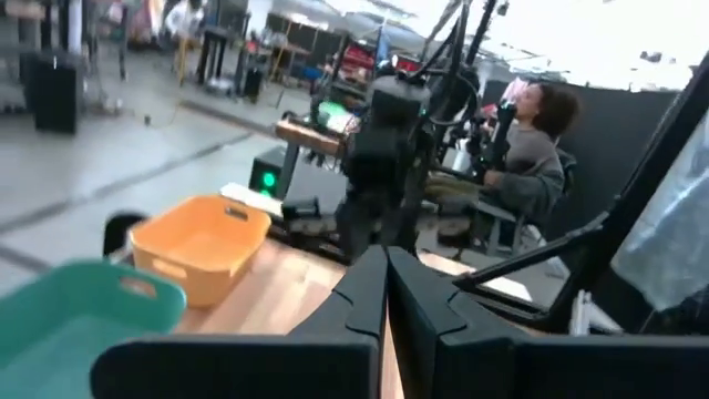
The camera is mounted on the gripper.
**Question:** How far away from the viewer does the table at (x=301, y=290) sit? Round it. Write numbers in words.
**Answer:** Sixty centimetres

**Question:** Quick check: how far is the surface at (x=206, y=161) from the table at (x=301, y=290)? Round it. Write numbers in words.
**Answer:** Two hundred ninety-seven centimetres

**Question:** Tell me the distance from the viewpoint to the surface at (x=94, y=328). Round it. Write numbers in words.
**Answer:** Forty-one centimetres

